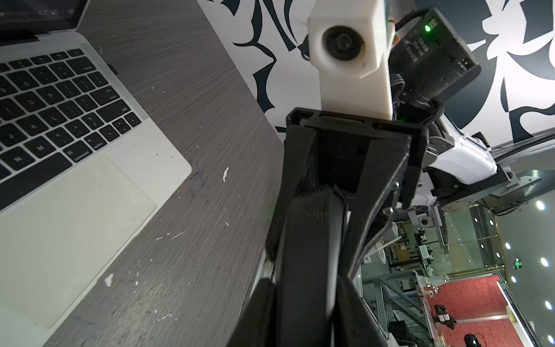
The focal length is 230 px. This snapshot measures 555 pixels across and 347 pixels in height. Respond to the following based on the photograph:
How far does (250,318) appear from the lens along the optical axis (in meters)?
0.075

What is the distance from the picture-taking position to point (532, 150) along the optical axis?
1.956 feet

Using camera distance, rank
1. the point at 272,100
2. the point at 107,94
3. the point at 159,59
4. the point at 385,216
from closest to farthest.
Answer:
the point at 385,216
the point at 107,94
the point at 159,59
the point at 272,100

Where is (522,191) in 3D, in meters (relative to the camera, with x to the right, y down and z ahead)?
(0.648, 0.044, 0.559)

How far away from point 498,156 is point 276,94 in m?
0.683

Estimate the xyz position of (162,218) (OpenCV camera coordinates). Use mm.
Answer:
(-152, 55, 336)

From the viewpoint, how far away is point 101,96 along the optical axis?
311 mm

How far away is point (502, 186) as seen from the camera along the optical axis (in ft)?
1.216

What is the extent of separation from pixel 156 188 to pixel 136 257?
3.32 inches

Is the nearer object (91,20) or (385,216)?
(385,216)

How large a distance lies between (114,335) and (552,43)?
96.0 centimetres

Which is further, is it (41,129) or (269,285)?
(41,129)

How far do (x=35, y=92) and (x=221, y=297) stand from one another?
322 mm

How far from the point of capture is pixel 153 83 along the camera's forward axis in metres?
0.391

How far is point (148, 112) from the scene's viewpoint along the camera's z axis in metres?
0.367

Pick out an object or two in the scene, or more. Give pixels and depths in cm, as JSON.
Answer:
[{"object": "keyboard", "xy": [31, 103], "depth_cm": 25.2}]

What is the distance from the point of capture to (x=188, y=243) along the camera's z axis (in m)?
0.358

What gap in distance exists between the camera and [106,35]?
0.347m
